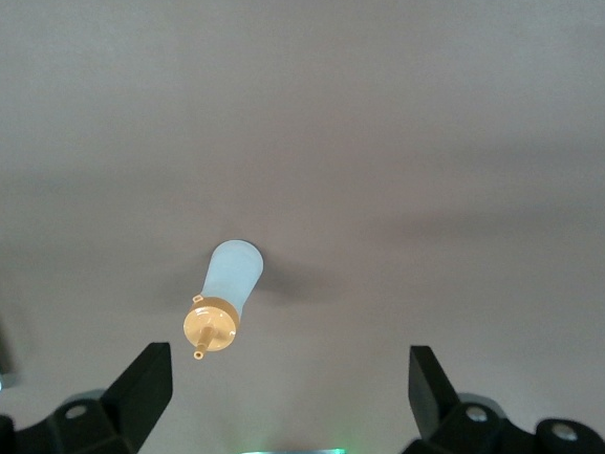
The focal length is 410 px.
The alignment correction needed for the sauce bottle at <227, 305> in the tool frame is 0.083 meters left and 0.071 meters down.
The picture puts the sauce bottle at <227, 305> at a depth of 0.416 meters.
